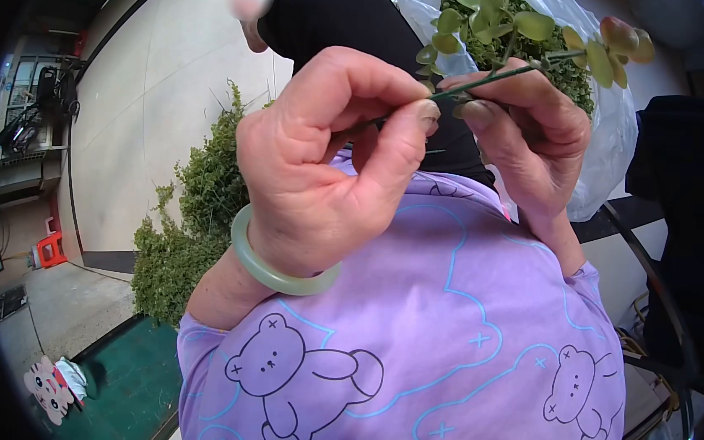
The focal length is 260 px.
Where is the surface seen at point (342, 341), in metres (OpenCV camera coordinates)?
(-0.007, 0.077, 0.149)

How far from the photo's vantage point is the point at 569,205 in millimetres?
299

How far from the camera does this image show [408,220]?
0.213 metres

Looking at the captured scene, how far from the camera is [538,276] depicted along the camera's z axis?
0.153 meters

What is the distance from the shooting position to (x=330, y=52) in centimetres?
7.3

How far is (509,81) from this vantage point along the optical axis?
86mm

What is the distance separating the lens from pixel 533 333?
0.453 feet

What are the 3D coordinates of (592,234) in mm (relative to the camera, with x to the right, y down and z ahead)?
(884, 70, 640)

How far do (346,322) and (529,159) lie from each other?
5.64 inches

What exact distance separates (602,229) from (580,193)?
2.252 feet

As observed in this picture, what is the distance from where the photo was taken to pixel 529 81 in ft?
0.271

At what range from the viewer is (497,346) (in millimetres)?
140

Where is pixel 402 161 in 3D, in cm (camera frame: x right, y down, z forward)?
(1.9, -2.3, 9.7)

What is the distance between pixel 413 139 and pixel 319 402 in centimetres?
15.4

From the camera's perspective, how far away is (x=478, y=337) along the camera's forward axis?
14.6cm

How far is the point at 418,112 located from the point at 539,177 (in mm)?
78

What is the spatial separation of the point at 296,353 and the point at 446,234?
0.142 m
